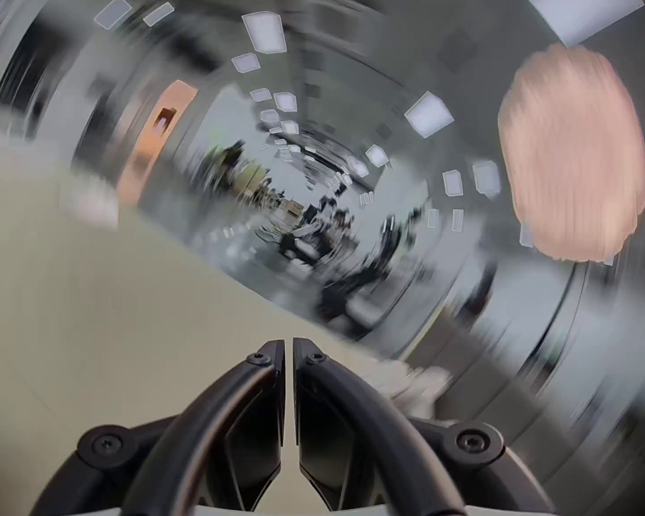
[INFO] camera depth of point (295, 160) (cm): 554
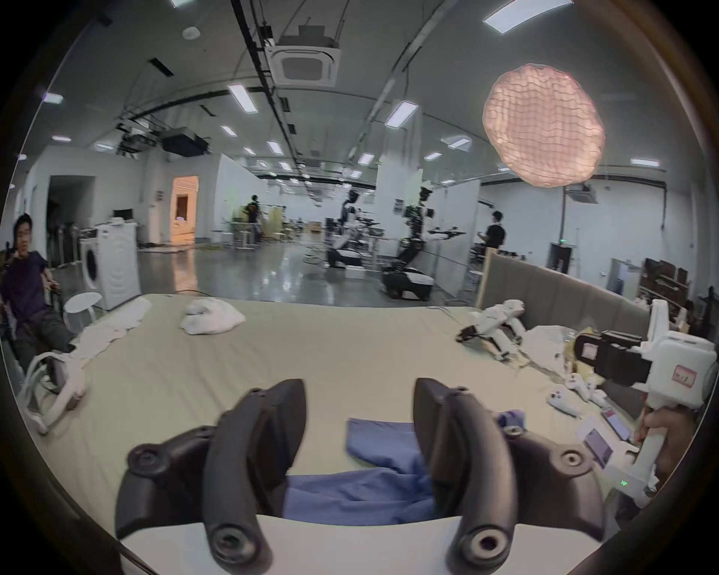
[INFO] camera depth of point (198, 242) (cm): 539
